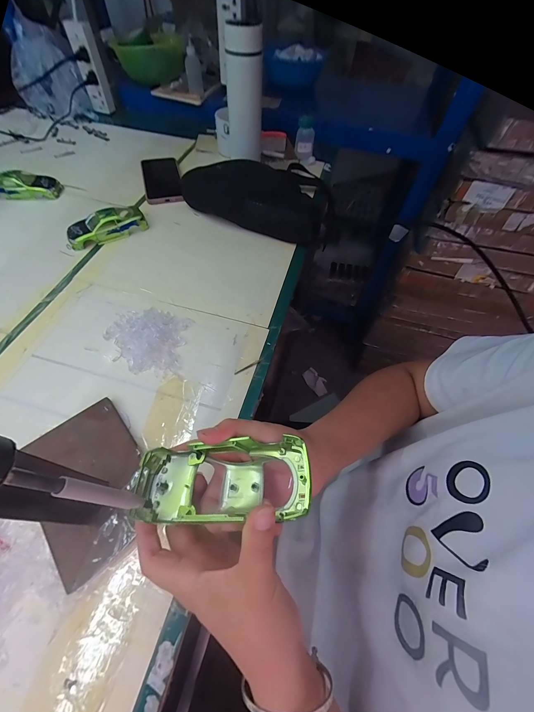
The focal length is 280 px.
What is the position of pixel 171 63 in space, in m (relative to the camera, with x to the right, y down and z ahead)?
(-0.254, -0.781, 0.746)

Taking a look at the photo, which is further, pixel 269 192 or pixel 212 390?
pixel 269 192

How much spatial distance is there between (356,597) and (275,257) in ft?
1.50

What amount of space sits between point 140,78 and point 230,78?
1.365 ft

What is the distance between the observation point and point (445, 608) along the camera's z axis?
190mm

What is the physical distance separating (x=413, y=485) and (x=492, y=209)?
27.99 inches

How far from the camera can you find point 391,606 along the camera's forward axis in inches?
9.38

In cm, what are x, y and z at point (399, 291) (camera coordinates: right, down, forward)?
(41.3, -19.9, 87.5)

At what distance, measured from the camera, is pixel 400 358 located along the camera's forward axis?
3.612ft

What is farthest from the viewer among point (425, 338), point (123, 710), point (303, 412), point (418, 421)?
point (303, 412)

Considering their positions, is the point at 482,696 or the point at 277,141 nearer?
the point at 482,696

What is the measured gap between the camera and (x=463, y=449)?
240mm

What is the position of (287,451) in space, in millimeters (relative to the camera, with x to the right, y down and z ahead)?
(15, 71, 211)

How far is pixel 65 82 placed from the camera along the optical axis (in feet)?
2.21

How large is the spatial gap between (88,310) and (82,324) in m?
0.03

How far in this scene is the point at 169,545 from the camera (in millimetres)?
205

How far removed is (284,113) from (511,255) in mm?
670

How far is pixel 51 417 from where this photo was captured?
1.063 ft

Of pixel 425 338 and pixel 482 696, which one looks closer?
pixel 482 696

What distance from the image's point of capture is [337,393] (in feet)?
4.00

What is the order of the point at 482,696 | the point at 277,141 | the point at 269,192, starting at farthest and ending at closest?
1. the point at 277,141
2. the point at 269,192
3. the point at 482,696

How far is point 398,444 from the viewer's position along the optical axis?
0.36 metres

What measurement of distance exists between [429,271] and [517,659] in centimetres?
81.4
